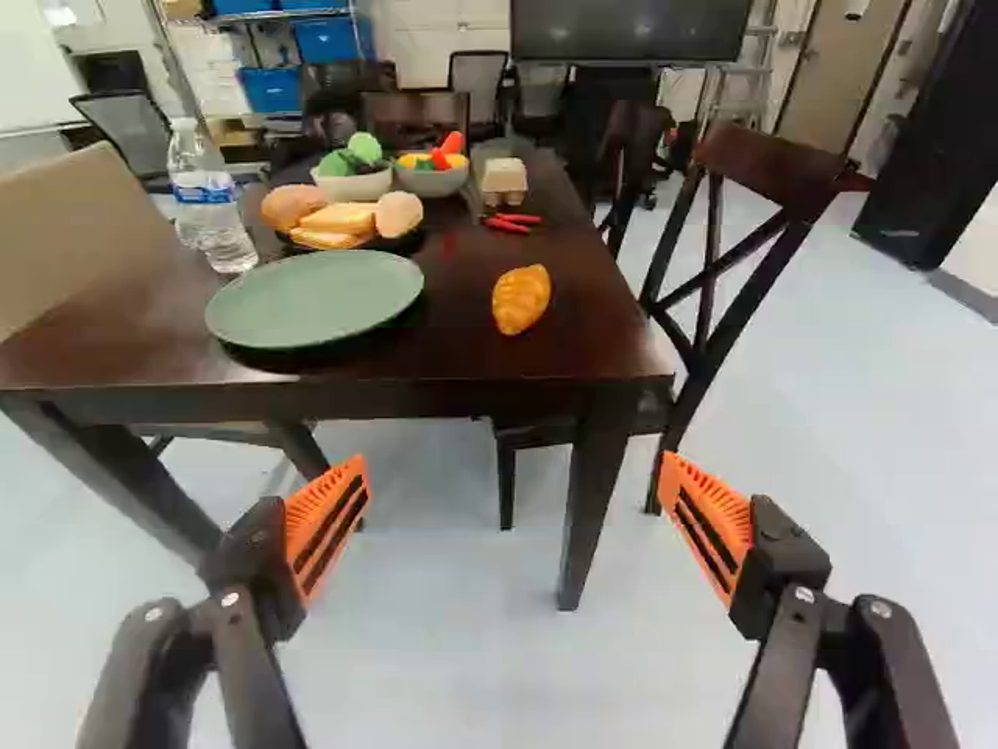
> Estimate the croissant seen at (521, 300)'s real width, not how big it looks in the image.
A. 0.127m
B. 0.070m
B
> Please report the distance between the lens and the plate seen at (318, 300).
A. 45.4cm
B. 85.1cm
A
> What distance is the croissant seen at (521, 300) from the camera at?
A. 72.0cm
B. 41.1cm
B
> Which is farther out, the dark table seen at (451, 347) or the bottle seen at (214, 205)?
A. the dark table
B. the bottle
B
